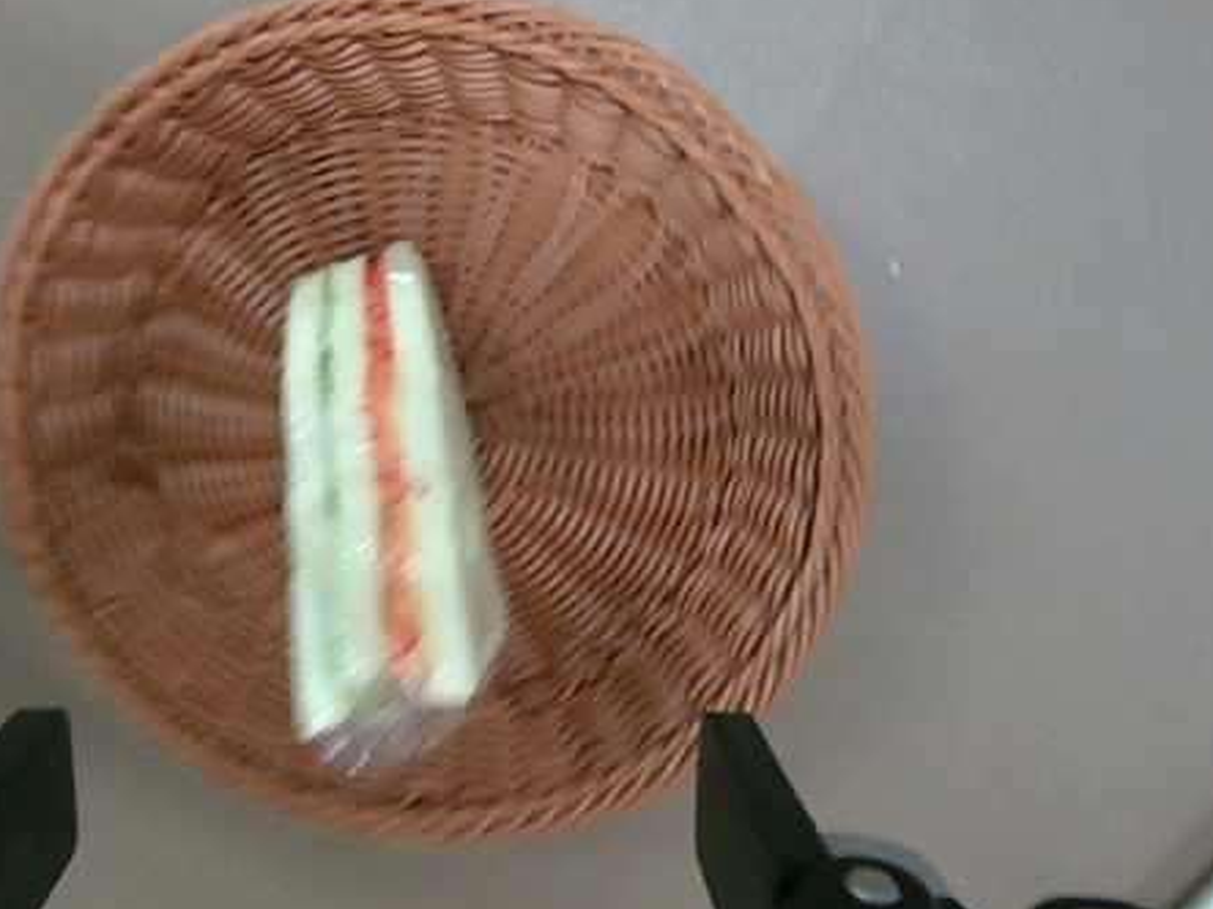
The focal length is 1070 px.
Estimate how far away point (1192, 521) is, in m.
0.376
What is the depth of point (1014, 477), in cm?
37.9
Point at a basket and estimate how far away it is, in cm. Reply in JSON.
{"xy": [644, 297], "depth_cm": 36.4}
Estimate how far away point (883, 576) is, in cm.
39.5
